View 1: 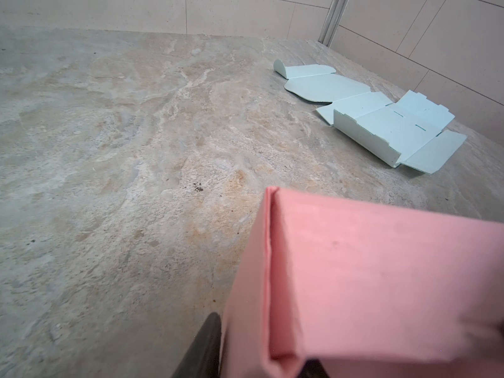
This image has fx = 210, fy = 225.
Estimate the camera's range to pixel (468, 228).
62 mm
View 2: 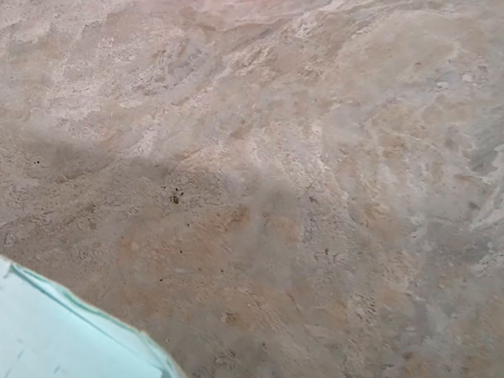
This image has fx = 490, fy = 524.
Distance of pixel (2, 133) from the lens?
365 mm
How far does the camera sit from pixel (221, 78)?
379 mm
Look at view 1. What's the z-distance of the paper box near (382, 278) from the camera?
49 mm
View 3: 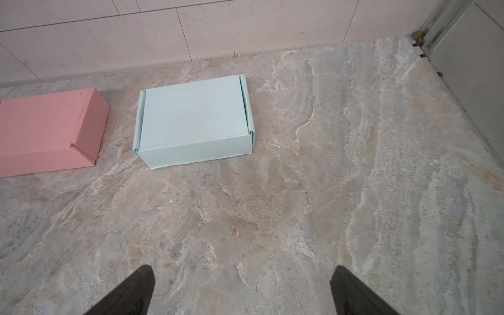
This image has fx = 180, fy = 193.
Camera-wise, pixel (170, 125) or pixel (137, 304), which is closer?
pixel (137, 304)
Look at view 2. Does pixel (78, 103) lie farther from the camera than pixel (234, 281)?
yes
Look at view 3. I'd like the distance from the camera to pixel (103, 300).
62 mm
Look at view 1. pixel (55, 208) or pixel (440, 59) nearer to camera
pixel (55, 208)
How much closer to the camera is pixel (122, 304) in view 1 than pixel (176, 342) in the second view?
173 mm
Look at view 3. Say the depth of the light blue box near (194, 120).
250 mm
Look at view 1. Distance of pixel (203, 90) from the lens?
315 mm
